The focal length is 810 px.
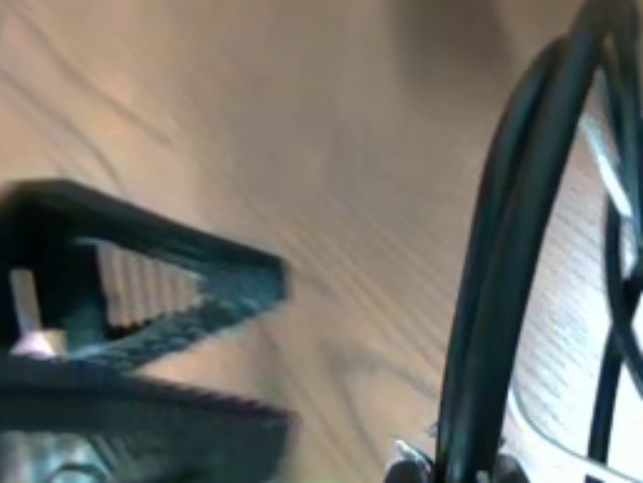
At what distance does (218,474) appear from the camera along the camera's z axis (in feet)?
0.554

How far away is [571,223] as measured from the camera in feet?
0.908

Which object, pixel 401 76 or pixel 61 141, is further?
pixel 61 141

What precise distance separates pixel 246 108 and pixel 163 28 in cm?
8.5

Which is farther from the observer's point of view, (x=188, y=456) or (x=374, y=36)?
(x=374, y=36)

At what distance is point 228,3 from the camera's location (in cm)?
41.1

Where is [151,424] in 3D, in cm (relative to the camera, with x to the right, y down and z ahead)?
(-3.2, 3.5, 16.2)

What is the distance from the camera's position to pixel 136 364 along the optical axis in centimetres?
27.0

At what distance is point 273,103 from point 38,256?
6.63 inches

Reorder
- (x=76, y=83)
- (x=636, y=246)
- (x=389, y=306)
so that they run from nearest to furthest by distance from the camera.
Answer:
1. (x=636, y=246)
2. (x=389, y=306)
3. (x=76, y=83)

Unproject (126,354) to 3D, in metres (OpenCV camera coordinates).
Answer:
(-0.060, 0.036, 0.268)

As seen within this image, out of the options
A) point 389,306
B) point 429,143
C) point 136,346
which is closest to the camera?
point 136,346

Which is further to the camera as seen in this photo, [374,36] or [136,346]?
[374,36]

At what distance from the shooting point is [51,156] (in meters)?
0.624

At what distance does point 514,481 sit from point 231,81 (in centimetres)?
35.9

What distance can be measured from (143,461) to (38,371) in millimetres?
28

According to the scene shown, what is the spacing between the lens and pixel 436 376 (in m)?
0.348

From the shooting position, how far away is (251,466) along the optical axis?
0.169m

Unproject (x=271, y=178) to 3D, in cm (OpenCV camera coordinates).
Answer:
(-2.3, -3.1, 41.3)

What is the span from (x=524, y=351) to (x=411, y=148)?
0.094 metres

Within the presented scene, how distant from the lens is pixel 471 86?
300 mm

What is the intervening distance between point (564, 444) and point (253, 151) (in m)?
0.213

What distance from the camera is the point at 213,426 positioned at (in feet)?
0.541
